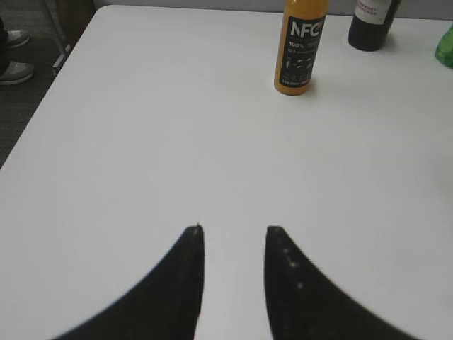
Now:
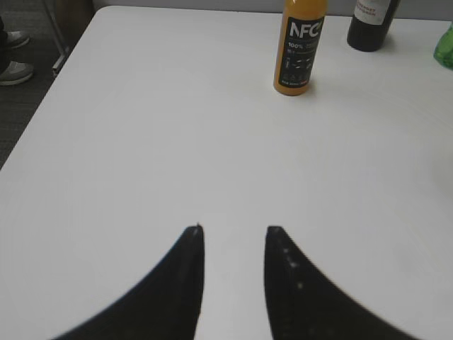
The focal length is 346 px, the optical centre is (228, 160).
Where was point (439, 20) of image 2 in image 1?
[439, 20]
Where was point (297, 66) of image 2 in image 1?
[298, 66]
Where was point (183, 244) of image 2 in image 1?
on the gripper
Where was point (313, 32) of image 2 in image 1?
[314, 31]
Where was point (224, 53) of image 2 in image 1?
[224, 52]
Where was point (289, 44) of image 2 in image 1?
[290, 43]
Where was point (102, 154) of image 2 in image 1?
[102, 153]
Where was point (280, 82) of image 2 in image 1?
[281, 82]
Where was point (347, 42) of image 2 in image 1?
[348, 41]
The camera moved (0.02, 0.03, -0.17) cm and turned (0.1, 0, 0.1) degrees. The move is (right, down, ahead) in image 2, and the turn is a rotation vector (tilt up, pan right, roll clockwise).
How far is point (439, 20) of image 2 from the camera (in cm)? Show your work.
Same point in image 1: (439, 20)
Lens distortion: small
Without the rotation = (439, 20) rotated by (-0.1, 0, -0.1) degrees = (439, 20)
Disparity in x = 439 - 439 = 0 px, too small to triangulate
Depth by eye: about 64.2 cm
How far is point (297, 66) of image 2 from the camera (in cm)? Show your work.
Same point in image 1: (298, 66)
Lens distortion: small
Without the rotation = (298, 66) rotated by (-0.1, 0, -0.1) degrees = (298, 67)
Disparity in x = 298 - 297 = 1 px, too small to triangulate
Depth by eye: about 47.9 cm
